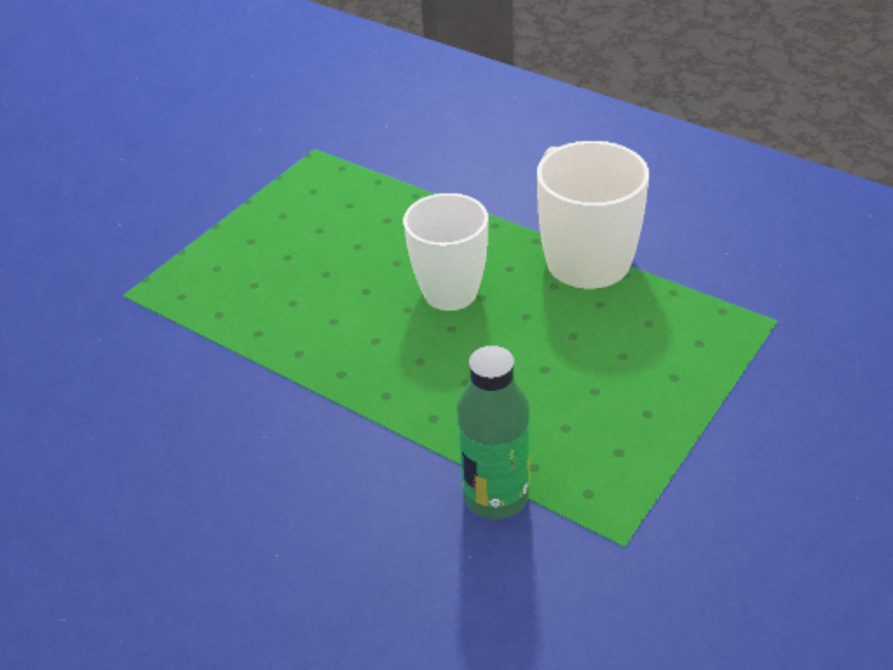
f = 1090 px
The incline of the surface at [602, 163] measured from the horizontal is 89 deg.
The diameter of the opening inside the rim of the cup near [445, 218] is 6.8 centimetres.
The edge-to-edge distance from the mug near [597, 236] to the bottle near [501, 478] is 21.3 centimetres.
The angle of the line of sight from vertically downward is 47 deg.
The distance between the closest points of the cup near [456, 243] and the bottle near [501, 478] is 17.4 centimetres.
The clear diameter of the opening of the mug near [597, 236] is 9.0 centimetres.
